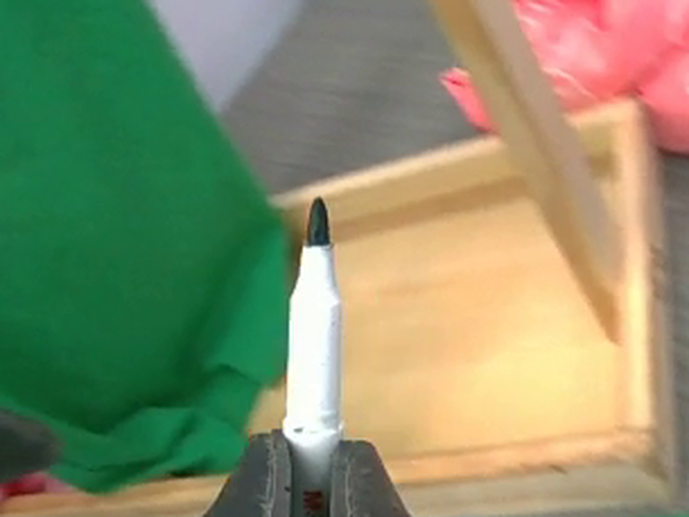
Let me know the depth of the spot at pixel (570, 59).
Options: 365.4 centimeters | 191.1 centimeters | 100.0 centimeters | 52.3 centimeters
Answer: 52.3 centimeters
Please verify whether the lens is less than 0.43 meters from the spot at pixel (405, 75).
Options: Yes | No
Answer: No
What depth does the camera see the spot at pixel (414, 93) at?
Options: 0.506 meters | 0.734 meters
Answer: 0.734 meters
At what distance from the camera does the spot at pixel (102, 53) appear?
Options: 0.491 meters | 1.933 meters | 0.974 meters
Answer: 0.491 meters
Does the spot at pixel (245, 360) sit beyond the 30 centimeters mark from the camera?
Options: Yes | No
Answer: Yes
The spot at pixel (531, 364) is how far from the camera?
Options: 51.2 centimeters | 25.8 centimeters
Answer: 51.2 centimeters
